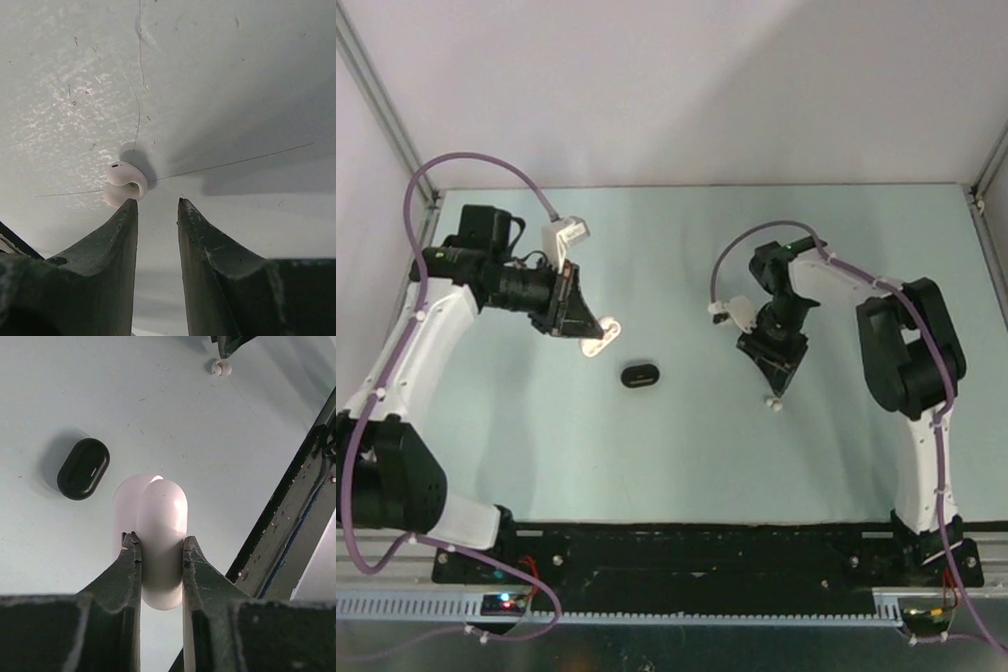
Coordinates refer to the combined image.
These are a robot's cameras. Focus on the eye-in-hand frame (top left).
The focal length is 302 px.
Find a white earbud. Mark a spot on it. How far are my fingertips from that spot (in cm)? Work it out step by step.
Where the fingertips would meet: pixel (157, 204), depth ≈ 14.9 cm
White earbud: pixel (124, 183), depth ≈ 15.6 cm
Ahead = object depth - fingertip depth = 15.6 - 14.9 = 0.7 cm
Right of the fingertips ≈ -1.7 cm
Down from the fingertips ≈ -1.0 cm
Straight-line distance = √(ahead² + right² + down²) = √(0.7² + (-1.7)² + (-1.0)²) = 2.1 cm
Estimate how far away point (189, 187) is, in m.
0.152
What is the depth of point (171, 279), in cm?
23.9
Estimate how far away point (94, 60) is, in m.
0.119
